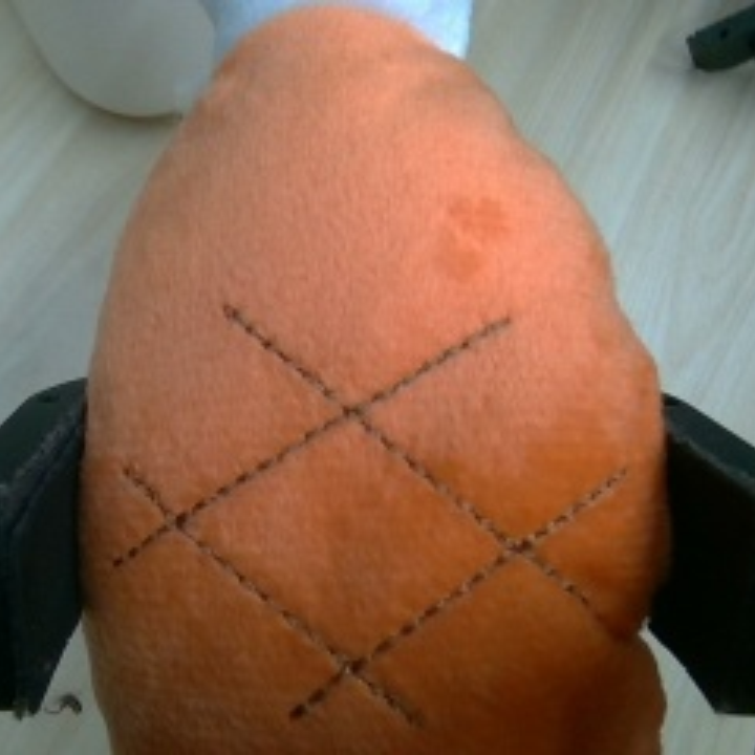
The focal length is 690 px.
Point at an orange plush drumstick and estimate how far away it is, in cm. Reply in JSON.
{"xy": [375, 426], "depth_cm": 6.9}
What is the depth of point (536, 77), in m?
0.261
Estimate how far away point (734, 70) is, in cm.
27.2
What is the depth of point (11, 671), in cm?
6.8
